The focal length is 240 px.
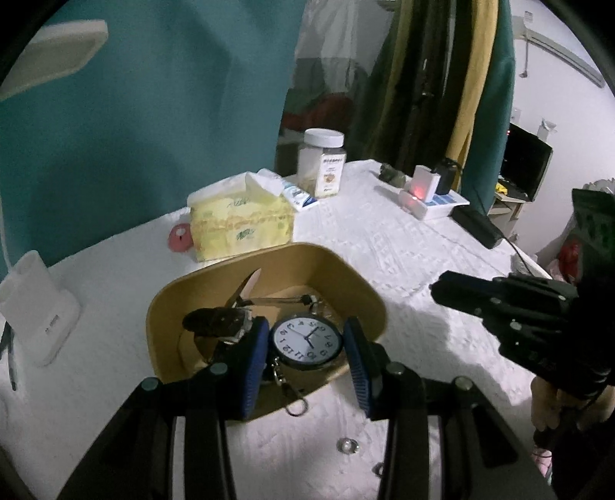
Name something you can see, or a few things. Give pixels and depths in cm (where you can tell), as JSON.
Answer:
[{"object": "pocket watch", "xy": [308, 342], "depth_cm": 11.0}, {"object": "dark-strapped wristwatch", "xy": [219, 325], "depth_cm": 12.8}, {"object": "small silver ring", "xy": [346, 445]}, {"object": "hair clip", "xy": [245, 286], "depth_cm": 19.6}, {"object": "tan tray", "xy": [338, 265], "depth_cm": 20.7}]

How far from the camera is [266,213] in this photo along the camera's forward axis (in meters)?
0.255

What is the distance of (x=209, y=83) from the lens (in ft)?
0.696

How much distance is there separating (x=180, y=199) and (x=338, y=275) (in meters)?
0.275

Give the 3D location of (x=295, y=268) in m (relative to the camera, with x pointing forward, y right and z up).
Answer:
(0.227, -0.010, -0.006)

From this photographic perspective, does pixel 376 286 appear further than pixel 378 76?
No

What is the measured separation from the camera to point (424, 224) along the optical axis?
381 mm

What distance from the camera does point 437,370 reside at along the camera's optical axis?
0.184 meters

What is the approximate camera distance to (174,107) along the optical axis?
0.210 m

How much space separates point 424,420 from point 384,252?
0.275 metres

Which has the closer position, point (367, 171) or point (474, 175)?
point (367, 171)

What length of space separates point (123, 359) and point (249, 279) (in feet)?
0.483

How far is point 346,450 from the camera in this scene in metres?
0.132

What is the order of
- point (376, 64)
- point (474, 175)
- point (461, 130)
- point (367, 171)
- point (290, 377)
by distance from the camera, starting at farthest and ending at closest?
point (376, 64), point (474, 175), point (461, 130), point (367, 171), point (290, 377)

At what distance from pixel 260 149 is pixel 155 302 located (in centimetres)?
30.1

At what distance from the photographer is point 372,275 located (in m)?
0.272

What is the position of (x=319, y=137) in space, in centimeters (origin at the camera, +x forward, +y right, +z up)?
(33.2, 2.2, 19.4)

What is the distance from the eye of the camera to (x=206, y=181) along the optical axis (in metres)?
0.333
